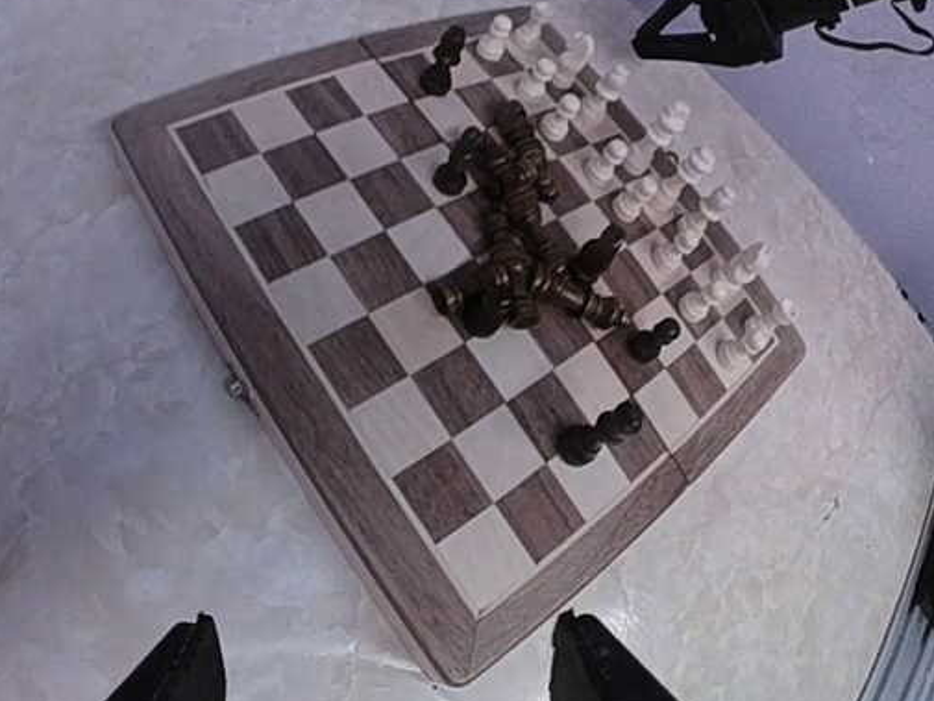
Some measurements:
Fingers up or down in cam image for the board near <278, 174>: up
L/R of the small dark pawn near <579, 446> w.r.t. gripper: right
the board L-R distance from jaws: 4.5 cm left
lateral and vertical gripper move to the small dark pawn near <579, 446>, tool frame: 8.2 cm right; 6.8 cm down
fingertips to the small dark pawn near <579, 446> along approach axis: 14.5 cm
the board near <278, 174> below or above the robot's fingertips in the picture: above
